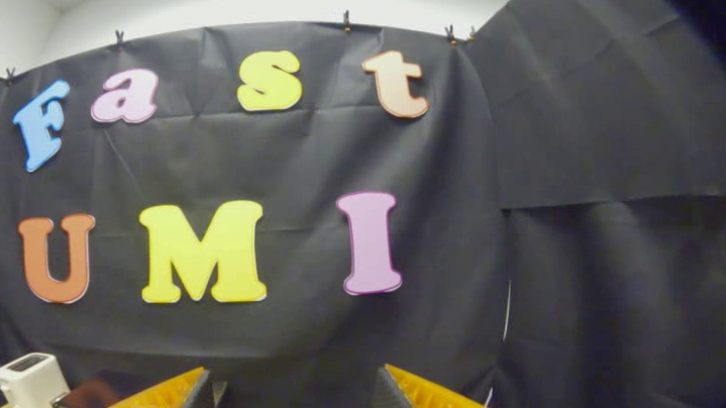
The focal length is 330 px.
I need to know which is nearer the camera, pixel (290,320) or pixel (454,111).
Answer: pixel (290,320)
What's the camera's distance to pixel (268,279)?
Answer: 77.8 centimeters
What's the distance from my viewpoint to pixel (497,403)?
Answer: 78.9 centimeters
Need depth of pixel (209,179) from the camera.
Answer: 79.0 centimeters
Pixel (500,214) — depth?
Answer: 93.0 centimeters
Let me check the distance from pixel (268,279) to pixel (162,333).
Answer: 34.7 centimeters
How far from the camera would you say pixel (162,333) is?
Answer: 67.3 centimeters
